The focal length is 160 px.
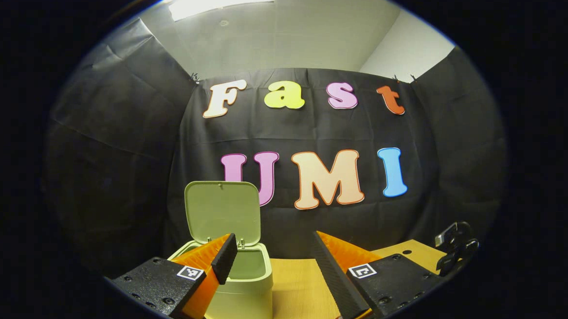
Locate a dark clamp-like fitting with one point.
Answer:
(455, 249)

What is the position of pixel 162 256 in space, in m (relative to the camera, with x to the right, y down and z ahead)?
(-0.695, 0.636, 0.509)

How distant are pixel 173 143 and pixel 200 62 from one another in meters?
1.682

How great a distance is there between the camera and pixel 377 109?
0.771 m

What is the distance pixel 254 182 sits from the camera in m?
0.743

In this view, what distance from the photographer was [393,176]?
67.0cm

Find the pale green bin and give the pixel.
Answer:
(248, 292)

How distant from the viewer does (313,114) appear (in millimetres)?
805

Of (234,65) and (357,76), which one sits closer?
(357,76)

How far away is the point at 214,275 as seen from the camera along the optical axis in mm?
68

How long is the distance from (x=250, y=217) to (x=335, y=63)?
2.562m

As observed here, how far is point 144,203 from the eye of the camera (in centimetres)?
48.8

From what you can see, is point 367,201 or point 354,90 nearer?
point 367,201

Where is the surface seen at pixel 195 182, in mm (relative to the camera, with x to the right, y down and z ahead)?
(-210, 60, 326)

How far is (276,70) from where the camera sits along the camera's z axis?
89.5 centimetres

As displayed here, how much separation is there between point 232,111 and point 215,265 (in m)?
0.897

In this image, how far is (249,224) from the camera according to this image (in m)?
0.352

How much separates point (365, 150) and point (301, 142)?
13.39 inches

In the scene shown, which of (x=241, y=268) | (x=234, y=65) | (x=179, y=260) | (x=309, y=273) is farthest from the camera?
(x=234, y=65)
